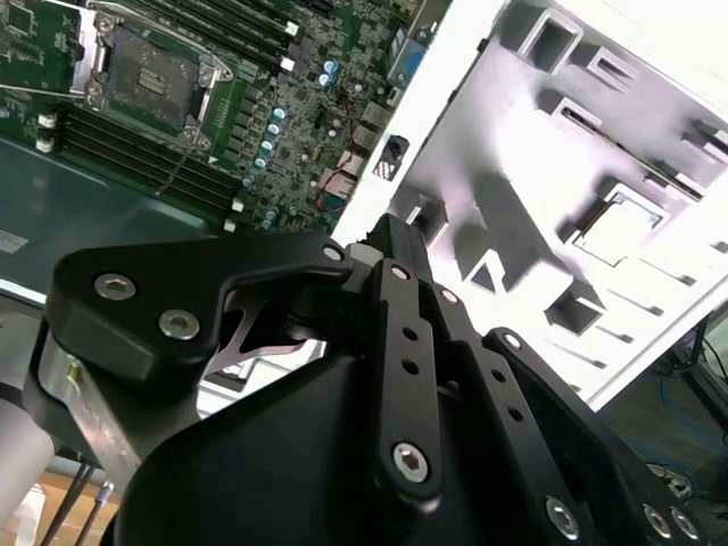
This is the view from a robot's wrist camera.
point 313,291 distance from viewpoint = 11.0 cm
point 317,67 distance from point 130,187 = 18.3 cm
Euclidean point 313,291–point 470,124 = 27.8 cm
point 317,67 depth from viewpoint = 31.3 cm
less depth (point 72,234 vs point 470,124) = Point 72,234
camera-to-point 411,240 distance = 15.5 cm
